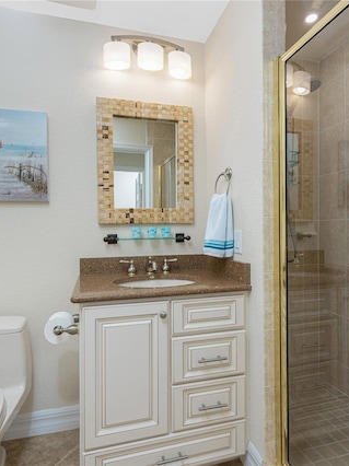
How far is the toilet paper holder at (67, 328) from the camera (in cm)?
141.6
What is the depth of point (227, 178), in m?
1.699
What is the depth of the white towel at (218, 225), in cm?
161.5
